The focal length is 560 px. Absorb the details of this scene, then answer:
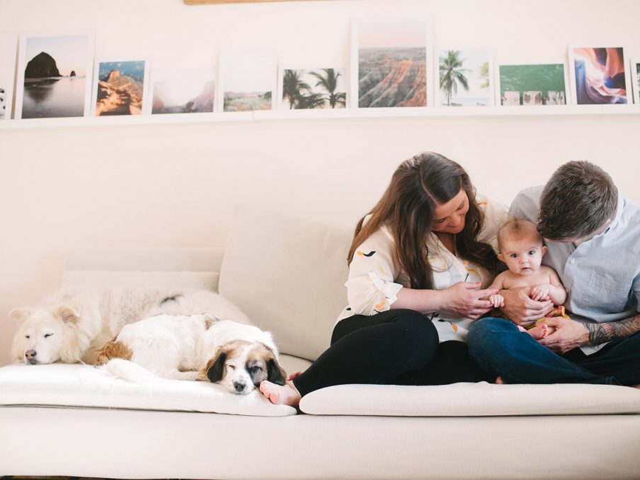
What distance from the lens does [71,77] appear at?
2916mm

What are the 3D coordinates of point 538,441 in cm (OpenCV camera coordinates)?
(53, 49, 136)

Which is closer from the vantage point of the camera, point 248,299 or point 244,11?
point 248,299

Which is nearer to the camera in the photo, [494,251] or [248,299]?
[494,251]

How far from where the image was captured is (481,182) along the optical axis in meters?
2.67

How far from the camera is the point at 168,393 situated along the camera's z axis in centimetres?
150

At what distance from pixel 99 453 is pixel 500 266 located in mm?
1356

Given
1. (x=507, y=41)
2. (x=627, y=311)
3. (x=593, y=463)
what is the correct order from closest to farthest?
(x=593, y=463)
(x=627, y=311)
(x=507, y=41)

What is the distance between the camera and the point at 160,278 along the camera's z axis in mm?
2333

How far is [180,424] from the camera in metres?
1.45

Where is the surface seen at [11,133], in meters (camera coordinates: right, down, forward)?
(-1.60, -0.55, 2.95)

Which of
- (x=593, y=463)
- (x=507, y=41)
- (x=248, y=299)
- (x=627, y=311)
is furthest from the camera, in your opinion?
(x=507, y=41)

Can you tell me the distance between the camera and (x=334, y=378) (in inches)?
61.8

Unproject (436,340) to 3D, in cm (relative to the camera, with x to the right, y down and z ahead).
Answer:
(34, 29, 162)

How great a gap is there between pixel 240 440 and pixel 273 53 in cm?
200

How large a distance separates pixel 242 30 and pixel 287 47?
0.83 feet

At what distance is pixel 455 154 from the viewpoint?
2.70 meters

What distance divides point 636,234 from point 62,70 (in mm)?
2736

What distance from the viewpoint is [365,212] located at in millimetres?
2729

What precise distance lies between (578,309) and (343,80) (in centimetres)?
159

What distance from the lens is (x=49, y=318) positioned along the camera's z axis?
2.04 metres

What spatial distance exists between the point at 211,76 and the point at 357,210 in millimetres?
1002

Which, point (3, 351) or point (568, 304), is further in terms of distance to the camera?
point (3, 351)
